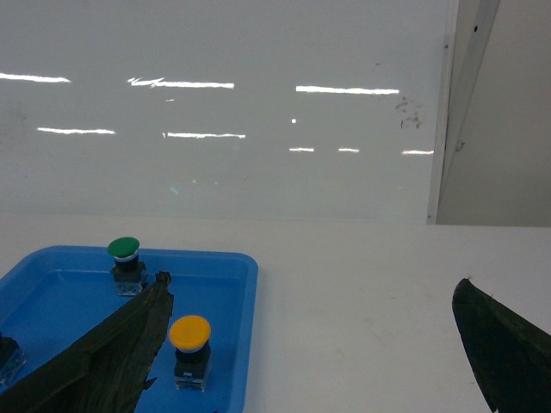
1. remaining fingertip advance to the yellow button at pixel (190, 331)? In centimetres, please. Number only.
15
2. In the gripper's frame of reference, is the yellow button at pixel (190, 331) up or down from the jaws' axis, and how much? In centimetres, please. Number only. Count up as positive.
-19
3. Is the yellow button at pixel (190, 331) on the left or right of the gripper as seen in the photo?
left
